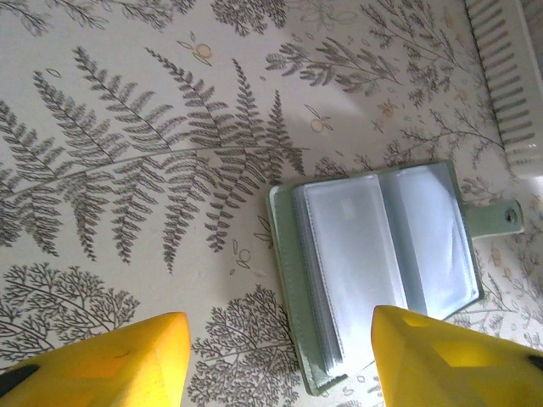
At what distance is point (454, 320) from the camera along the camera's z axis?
0.735 ft

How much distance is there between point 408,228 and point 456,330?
13.1 centimetres

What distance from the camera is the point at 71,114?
0.134 m

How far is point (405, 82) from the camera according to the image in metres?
0.239

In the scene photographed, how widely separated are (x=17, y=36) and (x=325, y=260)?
16.2cm

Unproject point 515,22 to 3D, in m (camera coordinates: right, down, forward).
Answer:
(0.192, -0.145, 0.261)

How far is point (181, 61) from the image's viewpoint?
0.160 m

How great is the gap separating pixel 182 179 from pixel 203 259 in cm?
3.8

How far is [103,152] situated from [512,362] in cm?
14.8

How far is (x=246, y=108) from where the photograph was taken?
6.81 inches

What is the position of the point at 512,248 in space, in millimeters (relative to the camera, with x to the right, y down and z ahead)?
(197, 37, 271)

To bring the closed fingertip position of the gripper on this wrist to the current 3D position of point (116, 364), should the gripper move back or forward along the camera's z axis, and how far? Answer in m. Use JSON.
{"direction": "back", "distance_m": 0.021}

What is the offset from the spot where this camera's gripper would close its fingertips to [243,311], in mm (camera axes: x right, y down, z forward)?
(-16, 16, 62)

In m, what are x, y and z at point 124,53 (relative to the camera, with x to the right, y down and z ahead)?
(-0.068, -0.068, 0.148)

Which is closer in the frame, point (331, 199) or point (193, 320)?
point (193, 320)

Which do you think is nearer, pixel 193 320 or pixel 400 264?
pixel 193 320

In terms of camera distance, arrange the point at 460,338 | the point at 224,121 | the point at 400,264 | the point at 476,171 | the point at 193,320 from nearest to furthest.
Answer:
the point at 460,338 < the point at 193,320 < the point at 224,121 < the point at 400,264 < the point at 476,171

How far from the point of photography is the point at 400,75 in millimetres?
237

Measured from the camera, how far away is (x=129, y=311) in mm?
133

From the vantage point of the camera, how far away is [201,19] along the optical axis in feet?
0.553

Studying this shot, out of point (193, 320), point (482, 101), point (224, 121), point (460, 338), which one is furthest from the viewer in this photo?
point (482, 101)

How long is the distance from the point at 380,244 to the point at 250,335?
0.285 ft

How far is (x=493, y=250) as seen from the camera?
25.8cm

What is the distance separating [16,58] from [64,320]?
0.337 feet

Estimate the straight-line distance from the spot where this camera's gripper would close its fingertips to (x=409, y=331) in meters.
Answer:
0.035

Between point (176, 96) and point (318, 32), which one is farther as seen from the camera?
point (318, 32)

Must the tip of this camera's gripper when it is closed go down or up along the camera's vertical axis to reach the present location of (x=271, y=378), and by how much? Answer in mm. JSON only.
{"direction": "down", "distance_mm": 49}
